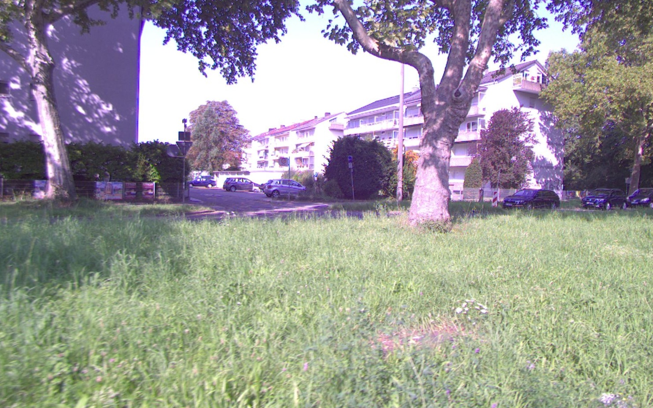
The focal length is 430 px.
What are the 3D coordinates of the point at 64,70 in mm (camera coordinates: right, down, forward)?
(-15226, -7467, 25272)

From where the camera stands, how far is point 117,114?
26.6 meters

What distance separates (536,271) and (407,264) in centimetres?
155

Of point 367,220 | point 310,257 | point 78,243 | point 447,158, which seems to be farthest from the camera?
point 367,220

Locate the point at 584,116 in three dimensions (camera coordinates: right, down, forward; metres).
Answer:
(23.87, -7.76, 39.44)

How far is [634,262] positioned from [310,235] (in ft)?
15.2

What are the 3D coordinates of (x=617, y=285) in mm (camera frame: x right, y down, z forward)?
(3213, 860, 4759)

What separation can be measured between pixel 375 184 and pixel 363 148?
2773mm

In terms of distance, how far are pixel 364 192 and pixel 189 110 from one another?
5134 centimetres

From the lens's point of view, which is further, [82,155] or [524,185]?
[524,185]

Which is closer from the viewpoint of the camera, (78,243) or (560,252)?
(78,243)

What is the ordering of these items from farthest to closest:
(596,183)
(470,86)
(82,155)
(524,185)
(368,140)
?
(596,183) > (524,185) > (368,140) > (82,155) > (470,86)

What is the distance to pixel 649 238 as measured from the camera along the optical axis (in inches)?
324

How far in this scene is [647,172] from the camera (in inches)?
2382

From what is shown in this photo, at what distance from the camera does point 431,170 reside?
935cm

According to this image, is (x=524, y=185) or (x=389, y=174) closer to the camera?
(x=389, y=174)

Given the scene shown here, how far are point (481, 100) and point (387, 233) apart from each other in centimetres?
4523

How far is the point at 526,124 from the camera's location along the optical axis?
41.5 meters

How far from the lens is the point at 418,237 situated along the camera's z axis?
7.95m

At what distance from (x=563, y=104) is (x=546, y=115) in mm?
13688

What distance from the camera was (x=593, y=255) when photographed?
6216 mm

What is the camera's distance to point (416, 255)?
620 cm

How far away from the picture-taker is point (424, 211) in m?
9.30
